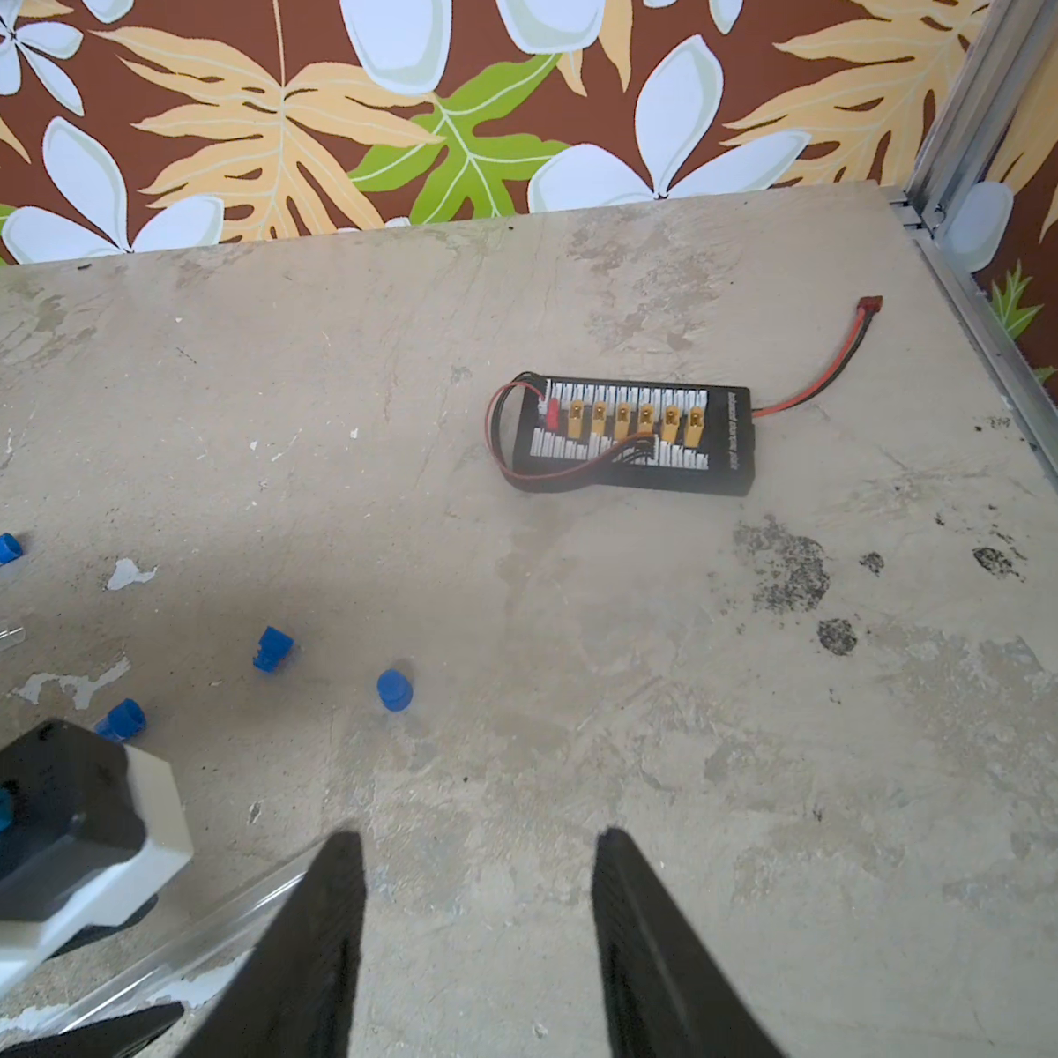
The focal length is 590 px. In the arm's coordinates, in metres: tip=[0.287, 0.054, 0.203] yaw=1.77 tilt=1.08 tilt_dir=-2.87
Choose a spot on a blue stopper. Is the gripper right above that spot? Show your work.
Blue stopper: at (391, 685)
Where the gripper would land: (531, 933)
Gap right in the image ~ -0.063 m
Gap up in the image ~ 0.096 m
Image right, in the arm's axes = (cos(yaw), sin(yaw)) = (cos(1.77), sin(1.77)) = (-0.198, 0.980)
Image up, in the arm's axes = (-sin(yaw), cos(yaw)) = (-0.980, -0.198)
Move = gap right * image right + gap up * image up = -0.063 * (-0.198, 0.980) + 0.096 * (-0.980, -0.198) = (-0.082, -0.081) m
New position = tip + move = (0.287, 0.054) + (-0.082, -0.081) = (0.205, -0.027) m
Length of the move = sqrt((-0.082)**2 + (-0.081)**2) = 0.115 m
Lined up (within 0.02 m)? 0.115 >= 0.02, so no
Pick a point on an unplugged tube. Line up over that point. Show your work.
Unplugged tube: at (3, 633)
Where the gripper would land: (531, 933)
Gap right in the image ~ -0.310 m
Gap up in the image ~ 0.140 m
Image right, in the arm's axes = (cos(yaw), sin(yaw)) = (cos(1.77), sin(1.77)) = (-0.198, 0.980)
Image up, in the arm's axes = (-sin(yaw), cos(yaw)) = (-0.980, -0.198)
Move = gap right * image right + gap up * image up = -0.310 * (-0.198, 0.980) + 0.140 * (-0.980, -0.198) = (-0.076, -0.332) m
New position = tip + move = (0.287, 0.054) + (-0.076, -0.332) = (0.211, -0.278) m
Length of the move = sqrt((-0.076)**2 + (-0.332)**2) = 0.341 m
Lined up already (within 0.02 m)? 0.341 >= 0.02, so no
